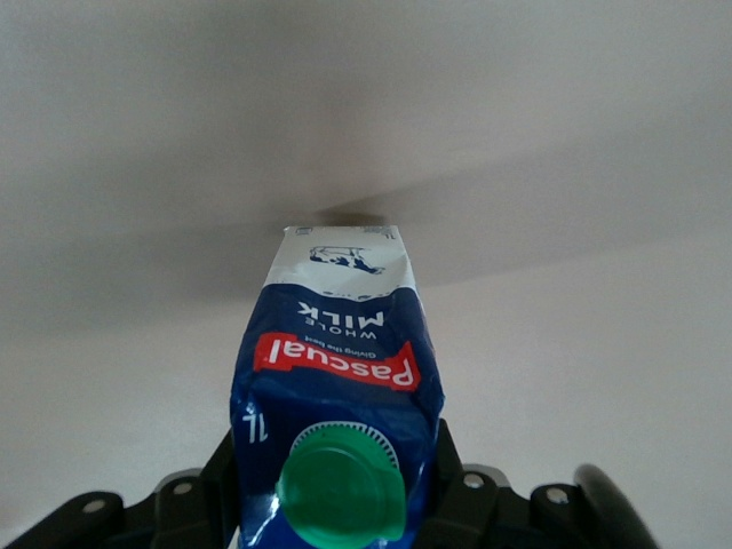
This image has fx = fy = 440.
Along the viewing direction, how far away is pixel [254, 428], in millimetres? Roughly 120mm.
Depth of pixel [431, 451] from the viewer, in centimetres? About 12.2cm from the camera.
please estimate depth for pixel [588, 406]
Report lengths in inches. Roughly 16.9in.
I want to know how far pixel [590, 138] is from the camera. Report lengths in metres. Close to 0.278m.
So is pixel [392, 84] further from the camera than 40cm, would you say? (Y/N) N
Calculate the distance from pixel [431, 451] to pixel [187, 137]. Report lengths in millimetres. My estimate is 243mm.
